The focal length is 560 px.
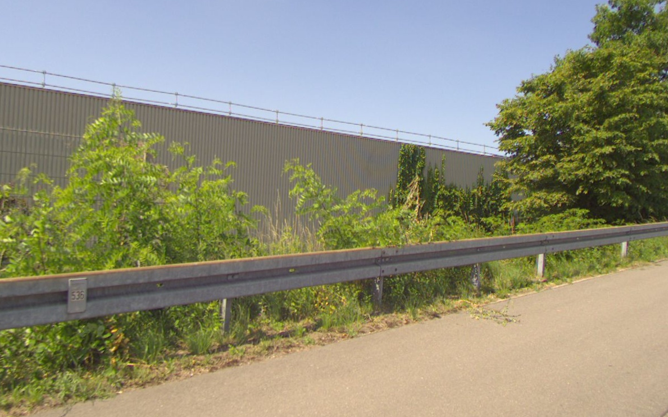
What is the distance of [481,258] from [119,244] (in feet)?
14.9

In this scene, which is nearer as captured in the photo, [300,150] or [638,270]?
[638,270]

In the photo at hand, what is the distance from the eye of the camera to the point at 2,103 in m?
21.8

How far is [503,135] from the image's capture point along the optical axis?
21.3m

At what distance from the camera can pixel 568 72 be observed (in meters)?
19.7

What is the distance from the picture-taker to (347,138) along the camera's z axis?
111 feet

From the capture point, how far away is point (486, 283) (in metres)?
7.63

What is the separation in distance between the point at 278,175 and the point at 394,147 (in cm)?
914

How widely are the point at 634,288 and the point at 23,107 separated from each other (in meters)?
22.9

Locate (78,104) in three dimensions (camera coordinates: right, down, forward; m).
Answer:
(-11.34, -4.47, 23.75)

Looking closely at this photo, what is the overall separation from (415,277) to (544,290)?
217 centimetres

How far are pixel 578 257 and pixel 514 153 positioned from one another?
11437 millimetres

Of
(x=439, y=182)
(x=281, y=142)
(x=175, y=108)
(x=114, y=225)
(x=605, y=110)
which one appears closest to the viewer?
(x=114, y=225)

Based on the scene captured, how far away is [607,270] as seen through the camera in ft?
33.1

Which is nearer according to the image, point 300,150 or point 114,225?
point 114,225

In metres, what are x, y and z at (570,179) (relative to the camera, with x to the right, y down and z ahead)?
(8.24, -0.99, 20.41)

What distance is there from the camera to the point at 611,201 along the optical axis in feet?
70.8

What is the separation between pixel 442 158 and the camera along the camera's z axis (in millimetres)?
39179

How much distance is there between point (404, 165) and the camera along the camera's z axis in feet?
120

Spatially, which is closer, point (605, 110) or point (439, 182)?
point (605, 110)

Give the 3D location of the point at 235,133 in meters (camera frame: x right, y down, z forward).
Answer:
(-5.17, -3.81, 28.85)

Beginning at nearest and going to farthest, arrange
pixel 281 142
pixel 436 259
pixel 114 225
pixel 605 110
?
pixel 114 225, pixel 436 259, pixel 605 110, pixel 281 142

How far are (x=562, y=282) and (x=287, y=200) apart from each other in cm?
2327
